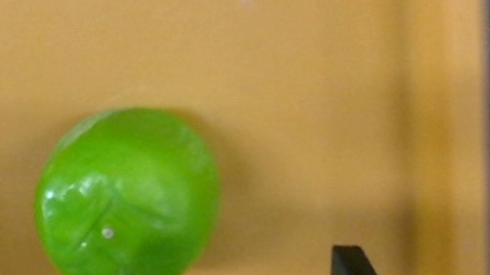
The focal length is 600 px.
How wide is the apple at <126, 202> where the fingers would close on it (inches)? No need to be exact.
3 in
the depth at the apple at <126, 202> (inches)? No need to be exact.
9 in
